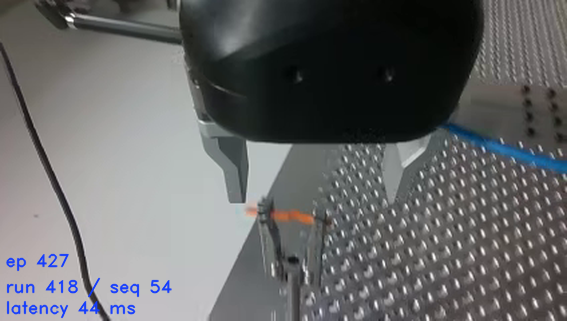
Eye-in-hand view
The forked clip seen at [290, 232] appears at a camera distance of 0.38 meters.
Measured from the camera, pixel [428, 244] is 0.36 meters away.
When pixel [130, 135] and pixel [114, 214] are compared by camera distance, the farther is pixel [130, 135].
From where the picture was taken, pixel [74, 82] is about 1.81 meters away.
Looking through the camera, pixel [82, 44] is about 2.02 meters away.
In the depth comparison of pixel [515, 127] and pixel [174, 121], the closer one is pixel [515, 127].
